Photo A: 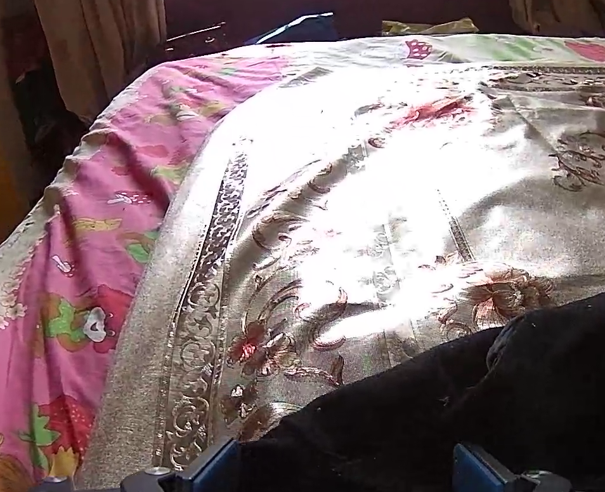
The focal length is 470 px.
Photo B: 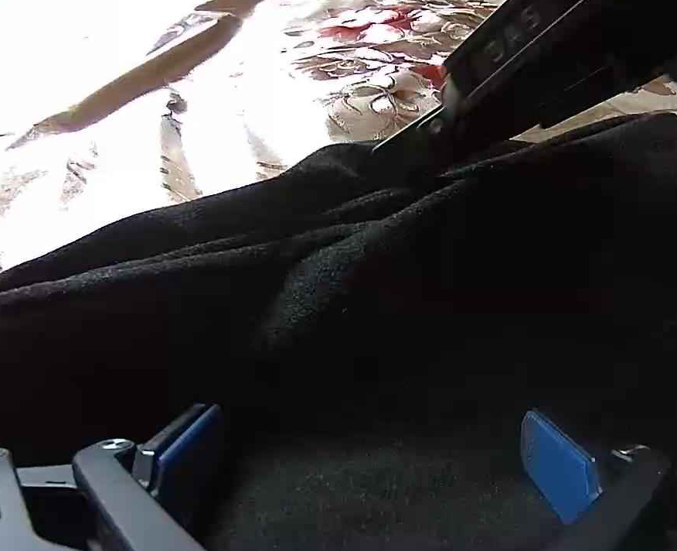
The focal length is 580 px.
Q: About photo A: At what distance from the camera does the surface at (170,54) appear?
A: 1573 millimetres
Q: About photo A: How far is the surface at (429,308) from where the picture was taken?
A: 230 millimetres
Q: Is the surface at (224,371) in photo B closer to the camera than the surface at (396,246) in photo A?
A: yes
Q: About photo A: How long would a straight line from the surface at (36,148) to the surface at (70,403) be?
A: 1993 millimetres
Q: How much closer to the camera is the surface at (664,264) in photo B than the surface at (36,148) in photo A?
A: 1651 millimetres
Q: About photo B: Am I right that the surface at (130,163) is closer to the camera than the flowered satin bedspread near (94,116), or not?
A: yes
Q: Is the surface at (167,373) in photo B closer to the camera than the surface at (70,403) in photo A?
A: yes
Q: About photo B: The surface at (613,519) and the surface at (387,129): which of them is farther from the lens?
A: the surface at (387,129)
